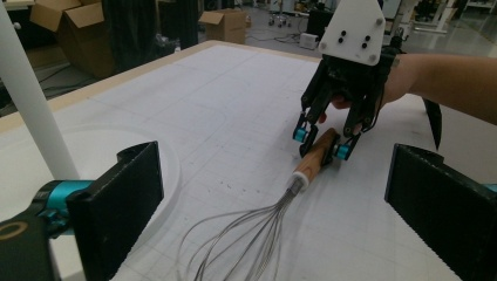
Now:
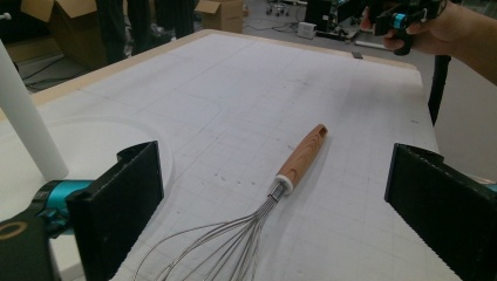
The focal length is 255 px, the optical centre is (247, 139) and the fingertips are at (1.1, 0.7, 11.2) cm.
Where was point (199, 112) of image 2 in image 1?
[205, 122]
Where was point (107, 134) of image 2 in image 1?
[116, 142]
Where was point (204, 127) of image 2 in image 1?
[210, 135]
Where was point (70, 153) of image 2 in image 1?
[82, 160]
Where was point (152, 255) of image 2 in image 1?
[162, 260]
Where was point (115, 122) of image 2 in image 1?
[124, 130]
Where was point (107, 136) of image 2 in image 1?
[116, 144]
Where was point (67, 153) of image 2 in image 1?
[78, 160]
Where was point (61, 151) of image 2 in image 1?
[73, 157]
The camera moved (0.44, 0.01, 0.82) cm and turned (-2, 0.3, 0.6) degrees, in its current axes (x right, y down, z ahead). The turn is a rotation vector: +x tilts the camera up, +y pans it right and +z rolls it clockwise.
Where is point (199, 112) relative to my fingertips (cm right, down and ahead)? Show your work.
Same point in image 1: (205, 122)
Lens distortion: small
Corrected for the turn = (205, 122) rotated by (2, -0.3, -0.6) degrees = (203, 113)
Shift in x = 203 − 199 = 4 px, too small to triangulate
Estimated depth ≈ 35.4 cm
Right of the camera = (x − centre x) × depth ÷ focal length = (199 − 247) × 35.4 ÷ 255 = -6.7 cm
Down from the camera = (y − centre y) × depth ÷ focal length = (112 − 139) × 35.4 ÷ 255 = -3.7 cm
Offset = (right, down, depth) − fingertips = (-6.7, -3.7, 35.4) − (1.1, 0.7, 11.2) = (-7.8, -4.4, 24.2) cm
Between the fingers? no
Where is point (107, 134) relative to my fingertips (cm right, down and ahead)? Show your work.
Same point in image 1: (116, 142)
Lens distortion: small
Corrected for the turn = (116, 142) rotated by (2, -0.3, -0.6) degrees = (114, 134)
Shift in x = 114 − 107 = 7 px, too small to triangulate
Estimated depth ≈ 28.3 cm
Right of the camera ≈ -15.7 cm
Down from the camera ≈ -0.6 cm
Offset = (right, down, depth) − fingertips = (-15.7, -0.6, 28.3) − (1.1, 0.7, 11.2) = (-16.8, -1.3, 17.1) cm
Between the fingers? no
